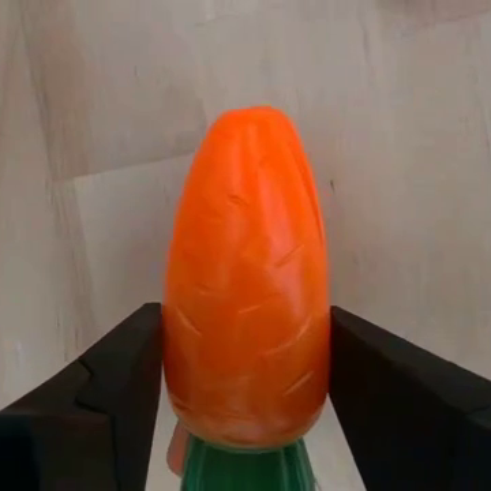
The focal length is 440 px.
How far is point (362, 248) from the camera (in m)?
0.118
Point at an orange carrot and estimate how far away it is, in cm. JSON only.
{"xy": [246, 273], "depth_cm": 8.9}
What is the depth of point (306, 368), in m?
0.090
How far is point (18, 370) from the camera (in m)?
0.139
